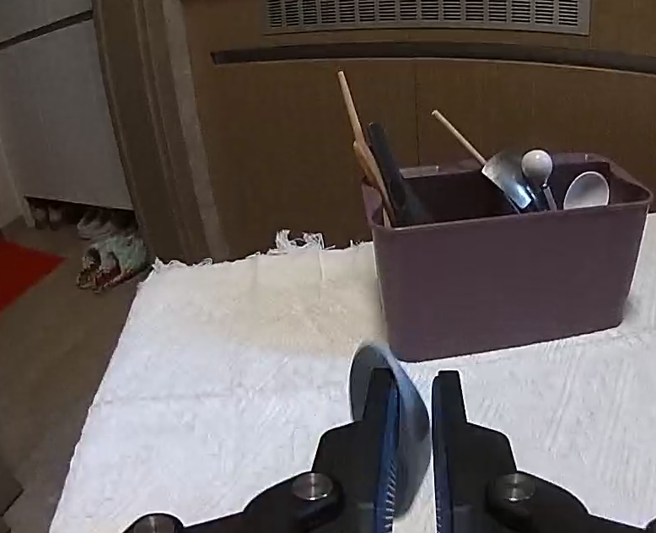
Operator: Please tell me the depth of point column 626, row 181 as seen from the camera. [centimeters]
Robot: 31.6 cm
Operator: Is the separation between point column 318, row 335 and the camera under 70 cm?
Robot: Yep
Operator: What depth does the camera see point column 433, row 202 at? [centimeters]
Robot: 36.5 cm
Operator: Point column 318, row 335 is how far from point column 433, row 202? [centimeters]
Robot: 12.9 cm
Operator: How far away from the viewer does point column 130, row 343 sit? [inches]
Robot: 16.0 in
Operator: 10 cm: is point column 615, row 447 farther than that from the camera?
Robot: Yep
